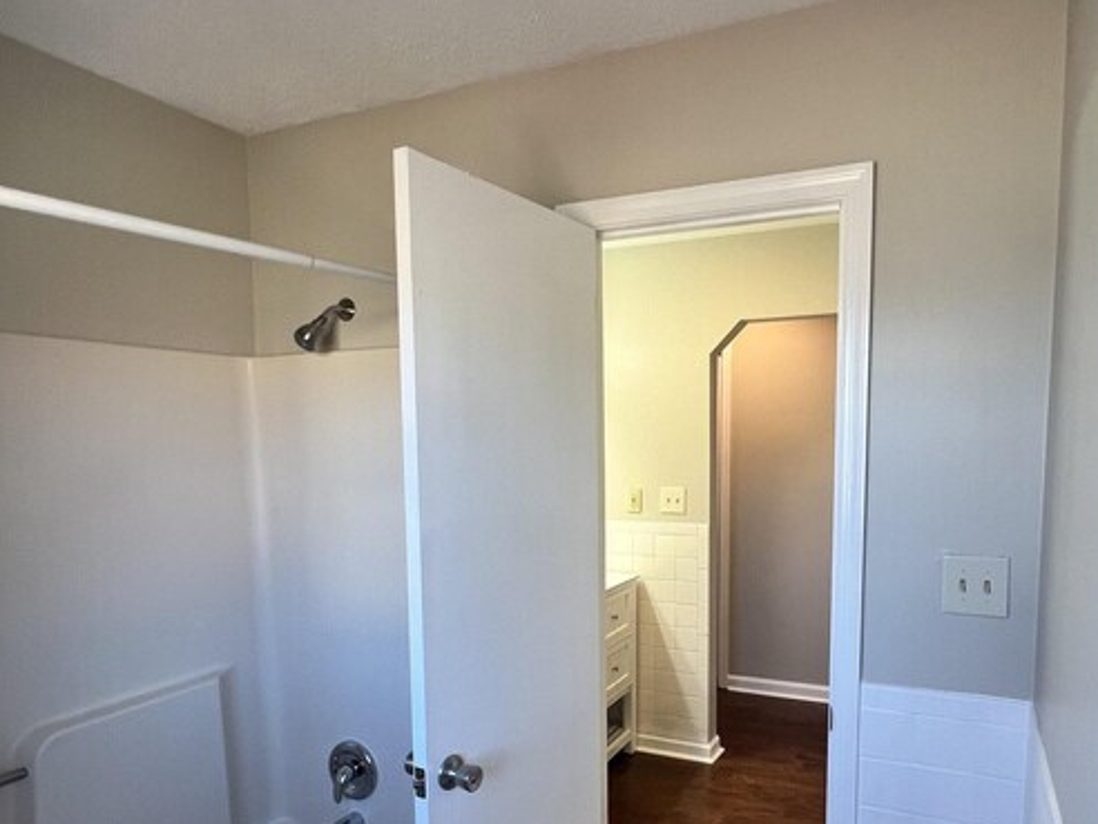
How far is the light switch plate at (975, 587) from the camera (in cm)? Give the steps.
Edge pixels: (940, 587), (1009, 587)
Real span ≈ 13.7 cm
Apparent span = 1009 − 940 = 69 px
Focal length ≈ 730 px
Distance = focal length × real span / apparent span = 730 × 13.7 / 69 = 144.9 cm
